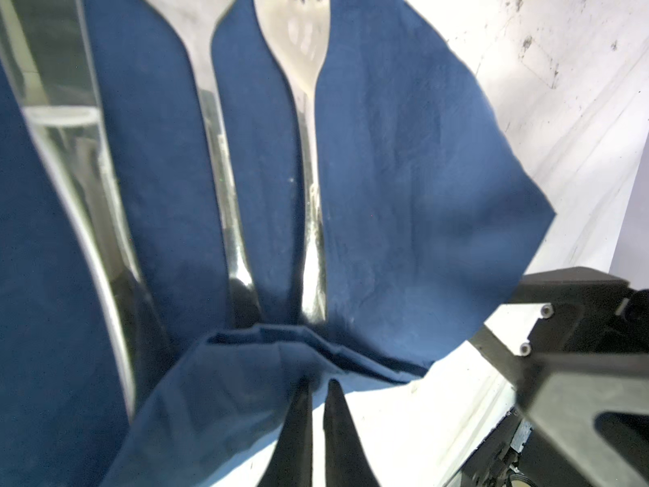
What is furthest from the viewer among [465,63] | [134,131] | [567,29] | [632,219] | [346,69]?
[632,219]

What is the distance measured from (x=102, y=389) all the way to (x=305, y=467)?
0.178ft

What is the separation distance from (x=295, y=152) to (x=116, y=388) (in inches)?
3.01

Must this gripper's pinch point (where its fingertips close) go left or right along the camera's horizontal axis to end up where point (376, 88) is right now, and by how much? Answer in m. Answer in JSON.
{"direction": "right", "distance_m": 0.018}

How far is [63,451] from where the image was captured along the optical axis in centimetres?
6.8

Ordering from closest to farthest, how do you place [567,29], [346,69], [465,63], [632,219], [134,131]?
[134,131], [346,69], [465,63], [567,29], [632,219]

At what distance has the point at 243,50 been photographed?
0.069 meters

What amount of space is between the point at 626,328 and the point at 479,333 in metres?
0.063

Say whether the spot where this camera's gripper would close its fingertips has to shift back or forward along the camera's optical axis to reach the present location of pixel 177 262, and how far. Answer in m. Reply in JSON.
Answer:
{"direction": "back", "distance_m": 0.022}

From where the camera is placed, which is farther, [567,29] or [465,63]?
[567,29]

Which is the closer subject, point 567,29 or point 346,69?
point 346,69

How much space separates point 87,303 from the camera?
0.064 metres

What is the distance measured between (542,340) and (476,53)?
13.0cm

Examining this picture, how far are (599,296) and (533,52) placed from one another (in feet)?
0.399

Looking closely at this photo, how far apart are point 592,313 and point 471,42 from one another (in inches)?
4.82

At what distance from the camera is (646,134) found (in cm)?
32.6

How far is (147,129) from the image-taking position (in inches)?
2.43

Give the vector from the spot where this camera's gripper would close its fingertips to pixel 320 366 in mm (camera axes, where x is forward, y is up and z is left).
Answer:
(2, 9, 0)

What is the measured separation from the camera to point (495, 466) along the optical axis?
26.6 cm

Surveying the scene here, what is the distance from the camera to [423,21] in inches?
3.76

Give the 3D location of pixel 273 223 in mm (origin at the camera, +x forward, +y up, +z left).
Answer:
(84, 6, 16)

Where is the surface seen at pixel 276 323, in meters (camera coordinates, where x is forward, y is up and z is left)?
(0.094, -0.025, 0.017)

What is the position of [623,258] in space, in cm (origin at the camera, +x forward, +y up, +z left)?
(42.7, -2.1, -46.2)

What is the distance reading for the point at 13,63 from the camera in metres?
0.048

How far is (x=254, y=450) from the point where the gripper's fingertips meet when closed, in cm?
3.2

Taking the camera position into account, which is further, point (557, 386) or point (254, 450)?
point (254, 450)

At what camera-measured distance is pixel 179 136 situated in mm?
65
